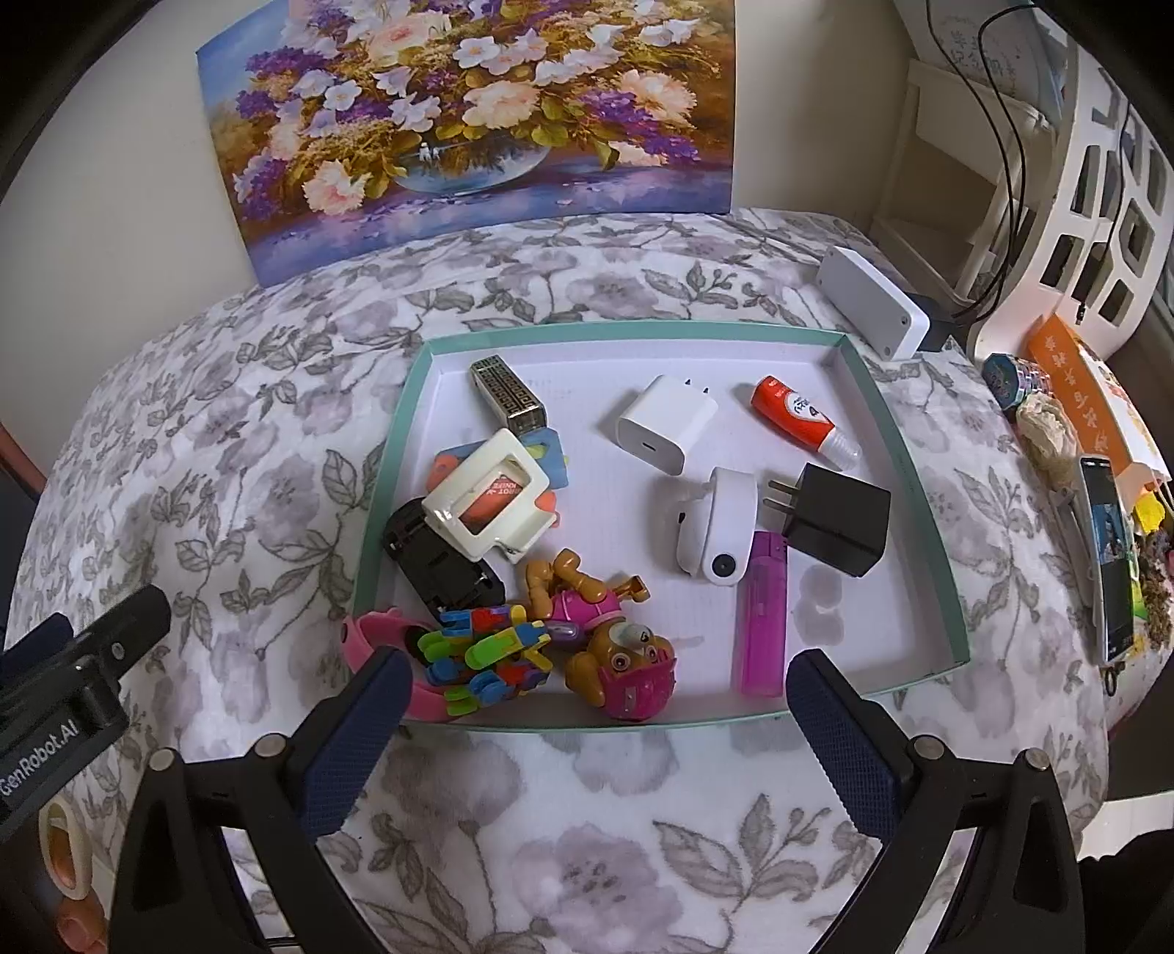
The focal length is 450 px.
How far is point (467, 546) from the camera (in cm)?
18.2
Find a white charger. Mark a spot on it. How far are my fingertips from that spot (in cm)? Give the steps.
Where the fingertips would meet: pixel (598, 641), depth: about 12.9 cm
White charger: pixel (670, 415), depth: about 22.5 cm
Forward = object depth - fingertip depth = 22.5 - 12.9 = 9.6 cm
Right of the fingertips: about 3.8 cm
Down from the fingertips: about -8.8 cm
Straight-line distance = sqrt(forward^2 + right^2 + down^2) = sqrt(9.6^2 + 3.8^2 + (-8.8)^2) = 13.6 cm
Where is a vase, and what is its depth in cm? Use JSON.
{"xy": [462, 166], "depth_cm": 34.8}
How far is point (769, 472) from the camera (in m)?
0.238
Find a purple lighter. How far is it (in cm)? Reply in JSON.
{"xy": [760, 634], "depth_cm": 18.7}
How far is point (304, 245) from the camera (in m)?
0.380
